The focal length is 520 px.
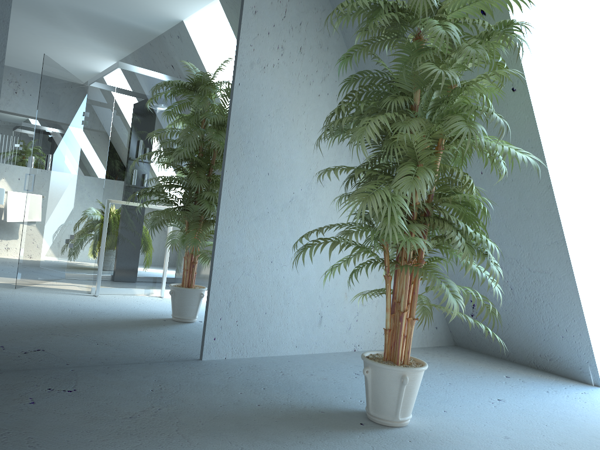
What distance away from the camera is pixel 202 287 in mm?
2846

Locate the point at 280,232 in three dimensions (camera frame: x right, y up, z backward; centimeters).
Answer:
(-12, -4, -311)

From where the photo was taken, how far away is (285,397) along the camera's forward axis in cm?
238

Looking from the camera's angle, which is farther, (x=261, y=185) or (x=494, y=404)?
(x=261, y=185)

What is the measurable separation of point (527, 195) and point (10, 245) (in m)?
2.65

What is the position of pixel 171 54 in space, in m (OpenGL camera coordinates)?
(-0.66, 0.87, -2.67)

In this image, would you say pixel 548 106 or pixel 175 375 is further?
pixel 548 106

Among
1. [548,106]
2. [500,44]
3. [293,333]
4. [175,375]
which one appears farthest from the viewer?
[293,333]

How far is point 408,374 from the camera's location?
212 centimetres

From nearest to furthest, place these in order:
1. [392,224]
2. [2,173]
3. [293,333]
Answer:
[392,224]
[2,173]
[293,333]

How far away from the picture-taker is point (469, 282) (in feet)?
12.0

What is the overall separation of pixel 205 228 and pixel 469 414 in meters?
1.62

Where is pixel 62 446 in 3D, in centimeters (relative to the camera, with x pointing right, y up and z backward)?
(-75, -70, -164)

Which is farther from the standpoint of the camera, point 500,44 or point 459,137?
point 459,137

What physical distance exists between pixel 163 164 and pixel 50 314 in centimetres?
90

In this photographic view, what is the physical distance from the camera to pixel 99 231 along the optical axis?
251cm

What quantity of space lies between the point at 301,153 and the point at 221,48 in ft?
2.50

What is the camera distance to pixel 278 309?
314 centimetres

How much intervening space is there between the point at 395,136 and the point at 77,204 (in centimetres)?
149

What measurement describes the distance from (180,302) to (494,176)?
1.92 metres

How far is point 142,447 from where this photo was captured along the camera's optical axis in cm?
170

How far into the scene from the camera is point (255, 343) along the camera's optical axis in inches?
120

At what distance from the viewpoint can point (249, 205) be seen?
9.76ft
